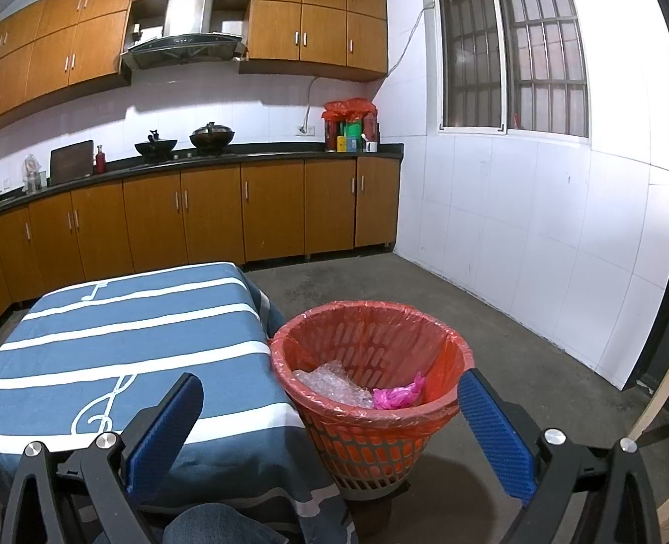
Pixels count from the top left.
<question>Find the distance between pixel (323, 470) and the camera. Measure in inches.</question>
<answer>Approx. 13.1 inches</answer>
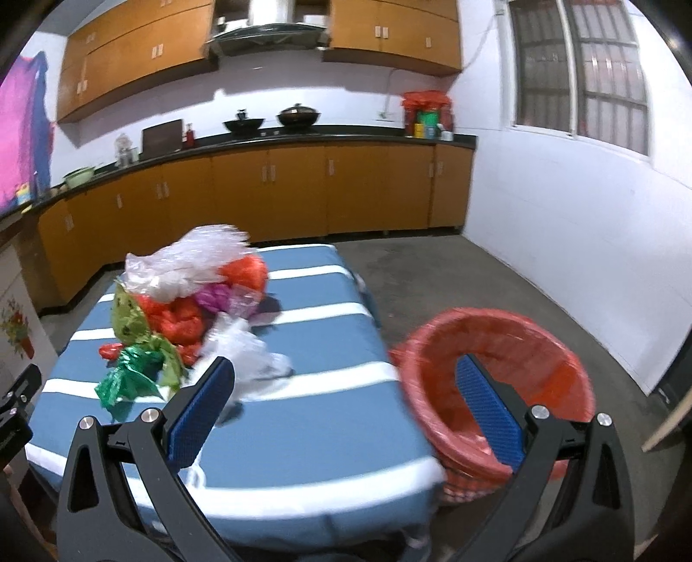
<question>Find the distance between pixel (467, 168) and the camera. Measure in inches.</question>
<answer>Approx. 71.6 inches</answer>
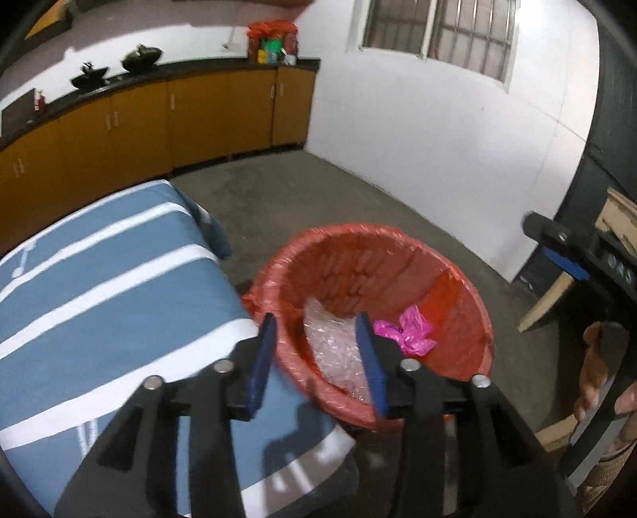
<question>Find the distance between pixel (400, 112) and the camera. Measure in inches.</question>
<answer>Approx. 48.8 inches</answer>
